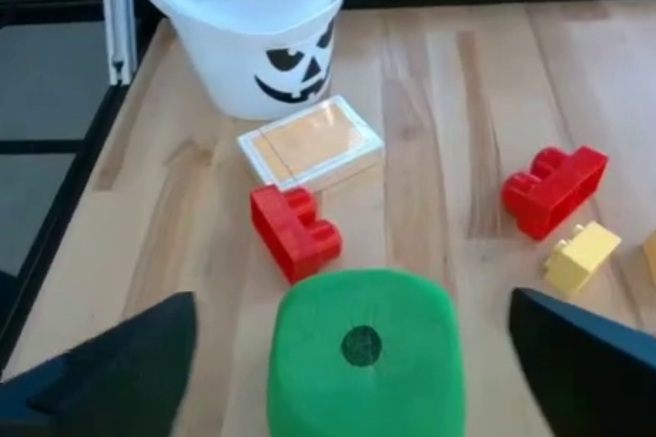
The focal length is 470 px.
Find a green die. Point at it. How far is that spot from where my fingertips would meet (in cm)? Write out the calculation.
Where the fingertips would meet: at (364, 317), depth ~ 10.9 cm
Green die: at (365, 370), depth ~ 18.6 cm
Forward = object depth - fingertip depth = 18.6 - 10.9 = 7.7 cm
Right of the fingertips ~ 0.8 cm
Down from the fingertips ~ 3.4 cm
Straight-line distance = sqrt(forward**2 + right**2 + down**2) = sqrt(7.7**2 + 0.8**2 + 3.4**2) = 8.5 cm
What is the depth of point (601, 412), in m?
0.08
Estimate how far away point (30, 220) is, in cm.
35.6
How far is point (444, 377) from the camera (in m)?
0.18
